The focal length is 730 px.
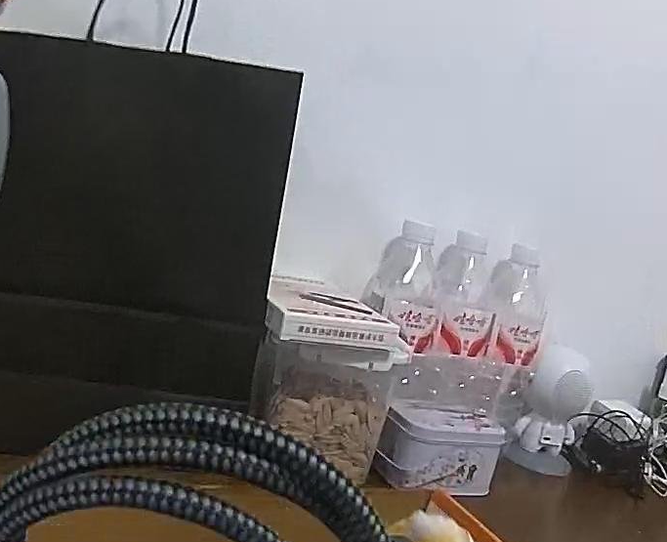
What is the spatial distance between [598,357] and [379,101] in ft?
1.332

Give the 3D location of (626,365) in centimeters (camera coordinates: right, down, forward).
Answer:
(37.2, 10.6, 86.0)

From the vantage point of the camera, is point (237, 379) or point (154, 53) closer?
point (154, 53)

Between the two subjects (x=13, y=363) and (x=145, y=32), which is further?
(x=145, y=32)

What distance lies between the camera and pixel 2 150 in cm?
36.4

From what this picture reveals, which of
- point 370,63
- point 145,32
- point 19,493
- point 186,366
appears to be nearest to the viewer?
point 19,493

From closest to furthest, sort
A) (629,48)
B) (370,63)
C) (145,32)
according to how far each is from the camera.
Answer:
(145,32), (370,63), (629,48)

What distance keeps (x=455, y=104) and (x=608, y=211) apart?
0.234 metres

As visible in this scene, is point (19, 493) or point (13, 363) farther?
point (13, 363)

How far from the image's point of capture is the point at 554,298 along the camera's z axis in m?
0.804

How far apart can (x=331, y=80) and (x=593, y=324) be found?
0.417 metres

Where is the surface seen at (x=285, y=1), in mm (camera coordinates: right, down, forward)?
(-36, -252, 651)

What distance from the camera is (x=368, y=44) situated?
0.685 meters

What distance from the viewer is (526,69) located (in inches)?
29.35

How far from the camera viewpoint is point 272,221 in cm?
55.8

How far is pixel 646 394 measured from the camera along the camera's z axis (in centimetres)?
88.0

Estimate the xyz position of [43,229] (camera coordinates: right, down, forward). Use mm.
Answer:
(-214, -35, 515)

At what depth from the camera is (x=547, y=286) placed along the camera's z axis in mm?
797

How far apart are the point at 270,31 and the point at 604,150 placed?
0.400m

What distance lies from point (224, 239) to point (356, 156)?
20.1 centimetres

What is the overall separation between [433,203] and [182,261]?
11.49 inches

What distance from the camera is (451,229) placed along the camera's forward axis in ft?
2.447

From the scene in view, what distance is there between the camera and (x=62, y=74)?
19.95 inches
